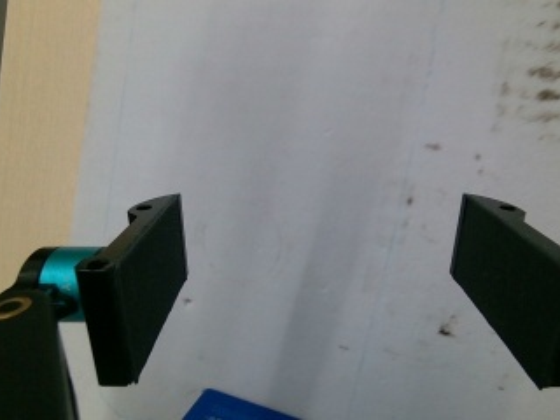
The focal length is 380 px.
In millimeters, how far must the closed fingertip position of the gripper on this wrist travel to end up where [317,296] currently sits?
118

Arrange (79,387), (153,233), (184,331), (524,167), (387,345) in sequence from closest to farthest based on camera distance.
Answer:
1. (153,233)
2. (524,167)
3. (387,345)
4. (184,331)
5. (79,387)

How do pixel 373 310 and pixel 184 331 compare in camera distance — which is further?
pixel 184 331

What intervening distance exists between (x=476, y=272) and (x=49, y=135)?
266 mm

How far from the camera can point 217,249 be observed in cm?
23.4

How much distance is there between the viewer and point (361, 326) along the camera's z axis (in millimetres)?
218

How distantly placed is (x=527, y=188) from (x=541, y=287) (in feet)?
0.480

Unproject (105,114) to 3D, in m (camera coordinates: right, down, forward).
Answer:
(-0.111, -0.061, 0.243)

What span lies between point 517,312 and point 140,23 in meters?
0.247

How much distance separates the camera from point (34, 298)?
0.220 ft

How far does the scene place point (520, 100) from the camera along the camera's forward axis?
0.191 m

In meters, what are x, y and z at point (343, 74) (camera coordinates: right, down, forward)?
(0.035, -0.075, 0.209)

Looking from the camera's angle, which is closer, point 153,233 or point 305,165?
point 153,233

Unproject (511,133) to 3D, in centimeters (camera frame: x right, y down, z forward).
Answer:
(12.0, -3.9, 19.3)

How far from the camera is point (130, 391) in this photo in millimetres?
257

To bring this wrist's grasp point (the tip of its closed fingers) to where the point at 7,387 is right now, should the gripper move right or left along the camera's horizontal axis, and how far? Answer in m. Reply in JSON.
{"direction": "left", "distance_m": 0.047}

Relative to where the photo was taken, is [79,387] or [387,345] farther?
[79,387]

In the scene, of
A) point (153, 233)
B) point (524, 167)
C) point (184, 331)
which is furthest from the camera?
point (184, 331)

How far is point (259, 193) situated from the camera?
22.5 centimetres

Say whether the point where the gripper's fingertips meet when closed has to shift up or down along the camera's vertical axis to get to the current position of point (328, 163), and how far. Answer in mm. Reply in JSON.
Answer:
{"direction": "up", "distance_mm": 34}

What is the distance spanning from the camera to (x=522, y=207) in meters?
0.195

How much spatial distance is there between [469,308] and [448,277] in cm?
2.1

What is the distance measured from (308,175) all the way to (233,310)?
95 mm

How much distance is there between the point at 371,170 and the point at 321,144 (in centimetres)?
3.2

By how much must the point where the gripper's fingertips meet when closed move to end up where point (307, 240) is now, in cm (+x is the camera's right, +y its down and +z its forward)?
(0.4, 1.0, 10.8)

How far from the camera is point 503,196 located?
7.75 inches

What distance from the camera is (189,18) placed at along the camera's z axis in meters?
0.227
